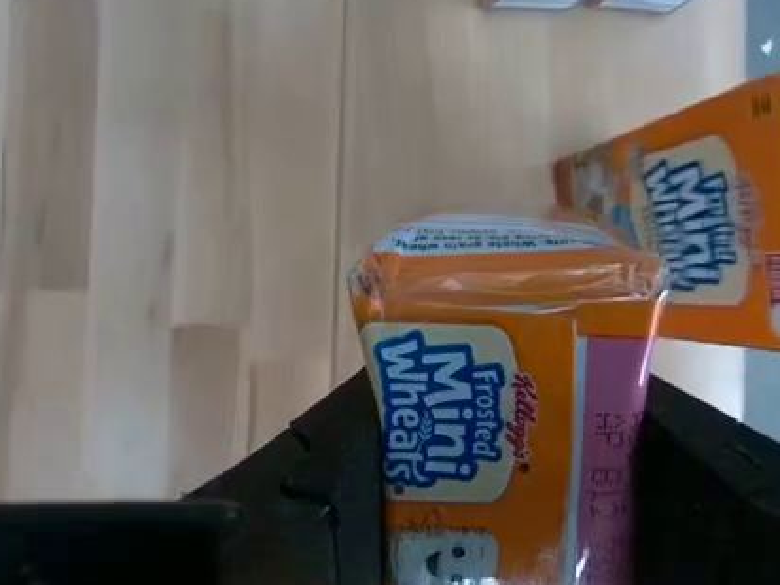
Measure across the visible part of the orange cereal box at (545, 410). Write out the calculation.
True size ≈ 3.3 cm
Edge pixels: (379, 410), (640, 410)
Size in pixels = 640 − 379 = 261 px
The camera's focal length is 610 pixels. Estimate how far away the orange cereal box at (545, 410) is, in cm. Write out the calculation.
Distance = focal length × true size / size in pixels = 610 × 3.3 / 261 = 7.7 cm
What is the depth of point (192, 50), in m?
0.360
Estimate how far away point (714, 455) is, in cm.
6.6
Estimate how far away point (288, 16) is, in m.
0.378
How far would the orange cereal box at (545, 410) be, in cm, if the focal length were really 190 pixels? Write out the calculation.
Distance = focal length × true size / size in pixels = 190 × 3.3 / 261 = 2.4 cm
